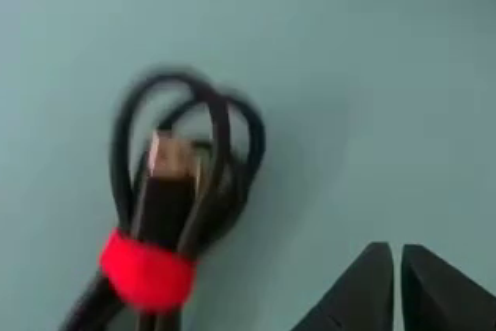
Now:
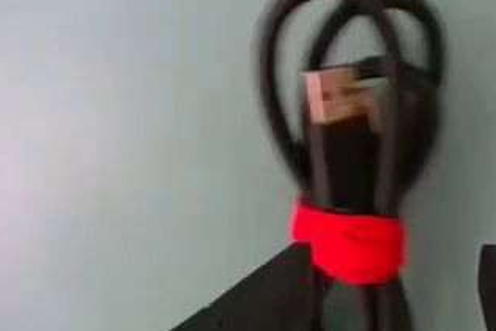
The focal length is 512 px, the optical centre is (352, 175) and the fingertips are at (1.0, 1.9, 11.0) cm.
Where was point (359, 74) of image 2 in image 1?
[194, 146]
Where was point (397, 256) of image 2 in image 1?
[184, 293]
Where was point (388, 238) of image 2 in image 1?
[181, 278]
